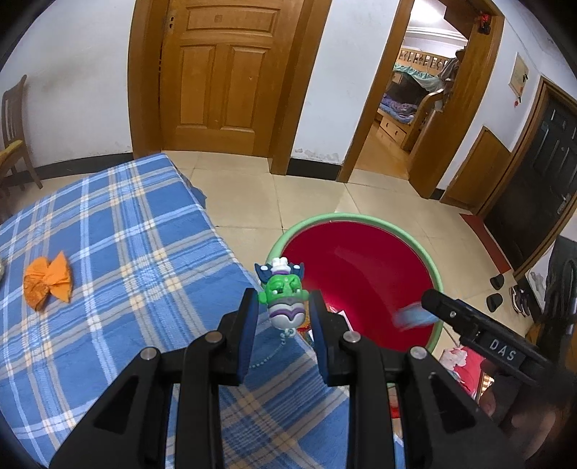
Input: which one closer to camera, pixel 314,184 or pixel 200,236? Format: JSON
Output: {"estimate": "pixel 200,236"}
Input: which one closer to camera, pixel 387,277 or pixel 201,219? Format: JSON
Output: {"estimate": "pixel 201,219"}
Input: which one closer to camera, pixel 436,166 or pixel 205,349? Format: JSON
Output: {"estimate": "pixel 205,349"}
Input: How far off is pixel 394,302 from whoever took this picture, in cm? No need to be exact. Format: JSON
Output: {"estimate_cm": 33}
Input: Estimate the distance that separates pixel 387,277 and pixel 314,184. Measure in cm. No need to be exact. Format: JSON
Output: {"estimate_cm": 110}
